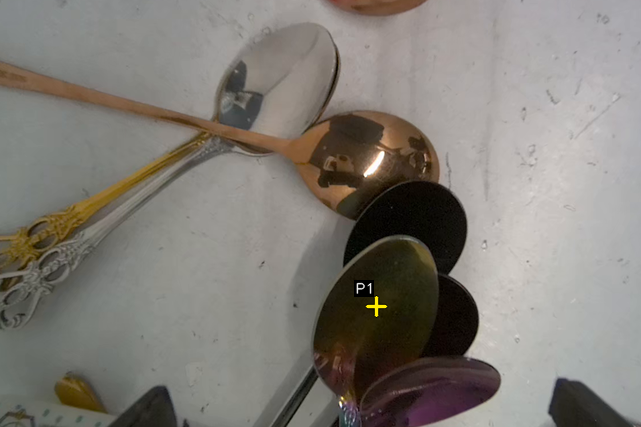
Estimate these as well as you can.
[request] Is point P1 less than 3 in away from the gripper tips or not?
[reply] yes
